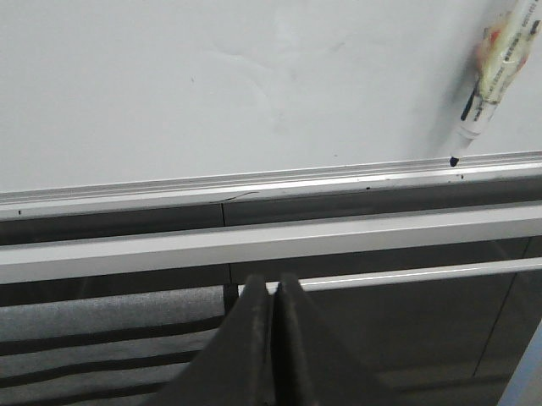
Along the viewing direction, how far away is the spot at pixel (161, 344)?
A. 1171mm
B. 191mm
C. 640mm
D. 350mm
D
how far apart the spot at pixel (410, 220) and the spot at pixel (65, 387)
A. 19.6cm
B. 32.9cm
B
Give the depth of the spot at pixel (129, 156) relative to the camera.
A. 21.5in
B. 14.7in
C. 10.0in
C
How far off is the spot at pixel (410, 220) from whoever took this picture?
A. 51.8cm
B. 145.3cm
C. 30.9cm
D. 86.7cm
C
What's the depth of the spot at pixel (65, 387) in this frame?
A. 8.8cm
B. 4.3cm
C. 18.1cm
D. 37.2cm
D
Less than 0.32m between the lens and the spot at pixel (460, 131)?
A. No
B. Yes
B
